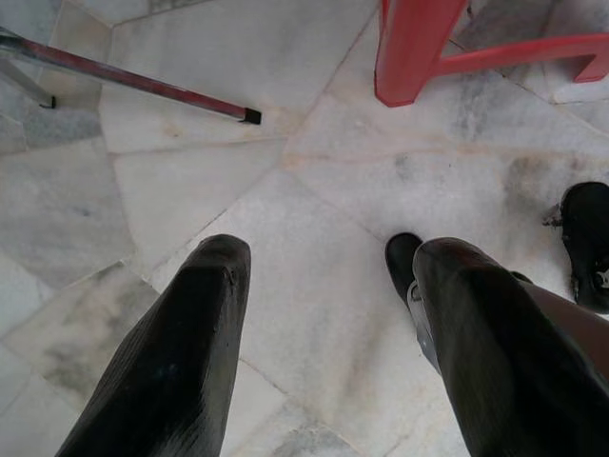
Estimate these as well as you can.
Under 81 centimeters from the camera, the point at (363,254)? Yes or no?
Yes

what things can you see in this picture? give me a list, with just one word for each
floor, stool, shoes, leg, gripper

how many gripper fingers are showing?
two of them

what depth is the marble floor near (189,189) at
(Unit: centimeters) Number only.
68.8

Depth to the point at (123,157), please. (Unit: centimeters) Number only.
70.5

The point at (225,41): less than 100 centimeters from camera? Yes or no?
Yes

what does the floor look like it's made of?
marble or stone slabs

